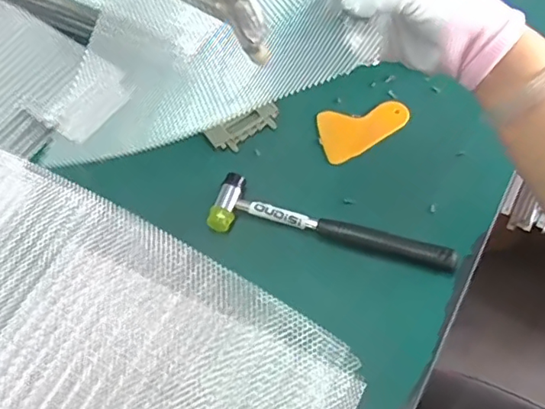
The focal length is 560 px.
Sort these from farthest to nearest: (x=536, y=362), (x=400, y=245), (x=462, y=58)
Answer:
(x=536, y=362) > (x=400, y=245) > (x=462, y=58)

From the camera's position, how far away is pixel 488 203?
0.591 meters

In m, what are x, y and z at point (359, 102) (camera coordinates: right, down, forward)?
(0.101, -0.118, 0.653)

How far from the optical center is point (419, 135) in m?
0.622

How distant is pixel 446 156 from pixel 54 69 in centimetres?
44.8

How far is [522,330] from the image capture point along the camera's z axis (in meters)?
1.201

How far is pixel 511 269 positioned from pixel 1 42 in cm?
104.4

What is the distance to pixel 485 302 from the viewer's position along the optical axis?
4.025 ft

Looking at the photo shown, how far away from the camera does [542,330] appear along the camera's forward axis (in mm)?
1193

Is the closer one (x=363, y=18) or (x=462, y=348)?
(x=363, y=18)

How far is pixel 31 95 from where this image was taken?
62.6cm

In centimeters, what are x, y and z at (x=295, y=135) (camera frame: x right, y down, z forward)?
(2.6, -7.8, 63.4)

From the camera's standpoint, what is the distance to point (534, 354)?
1.188 m

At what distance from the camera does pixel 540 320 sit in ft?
3.910

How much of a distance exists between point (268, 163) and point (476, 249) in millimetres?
234

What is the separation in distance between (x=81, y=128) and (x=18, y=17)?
170mm

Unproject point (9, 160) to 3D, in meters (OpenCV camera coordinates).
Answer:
(-0.280, -0.047, 0.599)

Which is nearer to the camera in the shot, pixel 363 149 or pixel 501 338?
pixel 363 149

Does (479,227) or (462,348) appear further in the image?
(462,348)

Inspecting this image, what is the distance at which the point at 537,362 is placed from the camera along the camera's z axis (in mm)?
1183

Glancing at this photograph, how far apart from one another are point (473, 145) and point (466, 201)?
6.7cm

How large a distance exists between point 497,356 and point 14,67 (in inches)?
42.15

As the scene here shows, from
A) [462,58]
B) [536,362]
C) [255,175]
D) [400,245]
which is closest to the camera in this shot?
[462,58]
